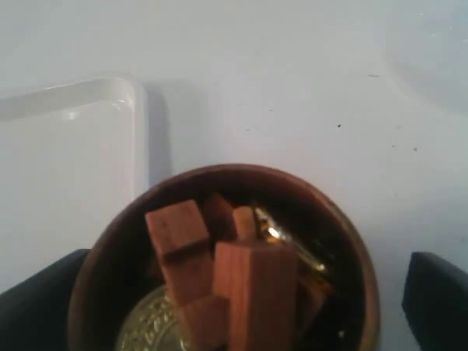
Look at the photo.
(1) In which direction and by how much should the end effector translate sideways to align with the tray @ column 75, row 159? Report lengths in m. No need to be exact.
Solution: 0.10 m to the left
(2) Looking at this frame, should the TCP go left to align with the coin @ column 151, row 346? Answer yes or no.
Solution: yes
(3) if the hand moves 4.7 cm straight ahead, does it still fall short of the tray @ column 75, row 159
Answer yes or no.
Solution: yes
